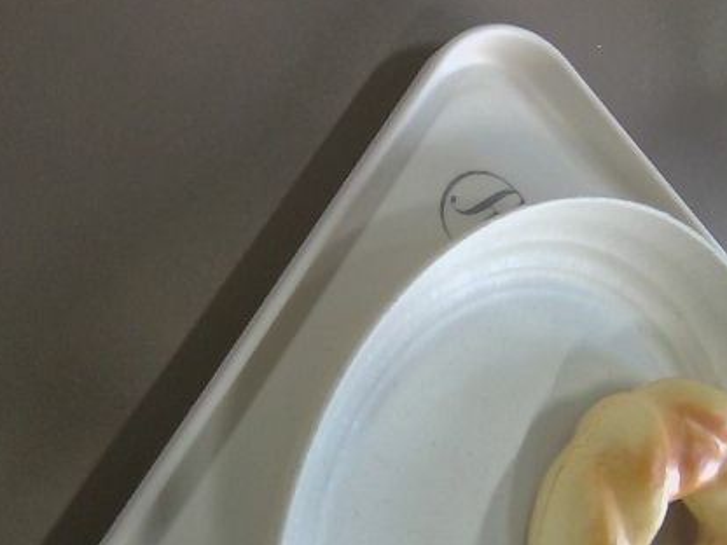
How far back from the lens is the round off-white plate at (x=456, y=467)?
0.210 m
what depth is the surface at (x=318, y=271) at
0.205 m
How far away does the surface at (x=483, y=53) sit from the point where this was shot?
0.243 m
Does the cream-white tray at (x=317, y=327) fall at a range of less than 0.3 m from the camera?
yes
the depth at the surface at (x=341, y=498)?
0.195 m
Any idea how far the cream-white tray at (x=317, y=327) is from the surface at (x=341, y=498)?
0.041 m
